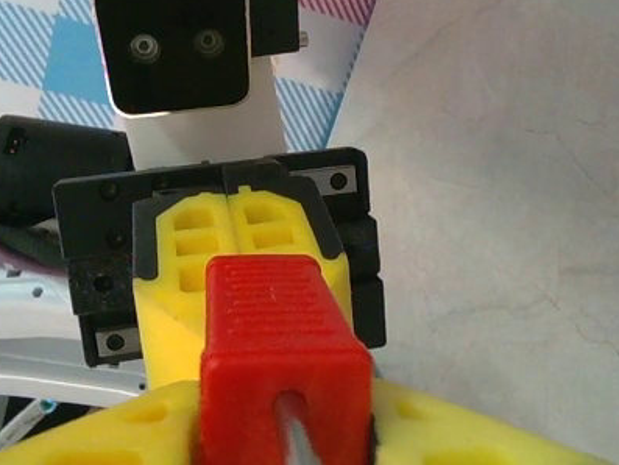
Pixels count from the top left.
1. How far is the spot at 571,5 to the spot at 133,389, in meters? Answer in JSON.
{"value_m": 0.399}
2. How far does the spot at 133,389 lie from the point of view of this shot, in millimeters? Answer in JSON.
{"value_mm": 458}
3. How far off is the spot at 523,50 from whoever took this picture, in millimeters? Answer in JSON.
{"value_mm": 417}
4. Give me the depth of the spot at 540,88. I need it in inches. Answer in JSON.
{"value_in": 15.6}
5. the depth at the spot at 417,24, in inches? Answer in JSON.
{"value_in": 22.6}
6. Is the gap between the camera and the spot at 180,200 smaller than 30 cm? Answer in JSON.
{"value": true}
